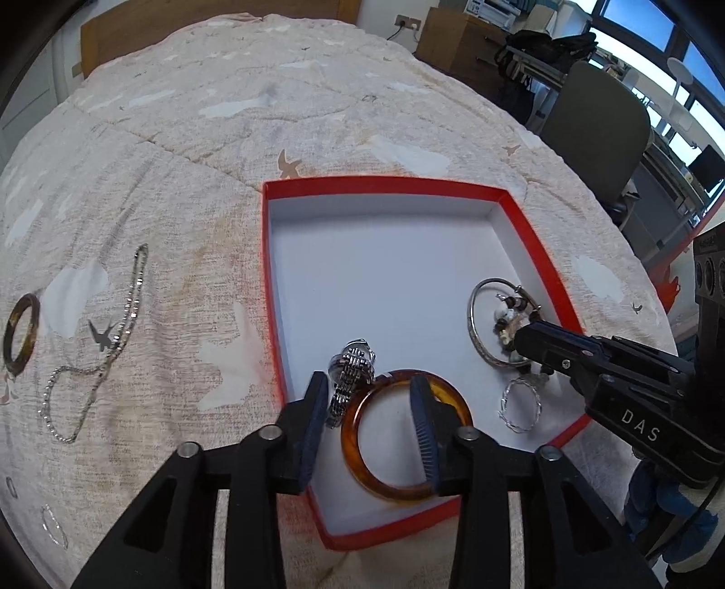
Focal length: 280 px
Can you tell if the point at (x=337, y=516) is more than 8 centimetres away from the camera? Return a boolean.
true
The point at (x=325, y=203) to the point at (x=318, y=499), how far?
18.2 centimetres
Depth estimate for the point at (x=193, y=119), please.
25.9 centimetres
The point at (x=142, y=315) from the point at (x=518, y=109), distance?
183.2 centimetres
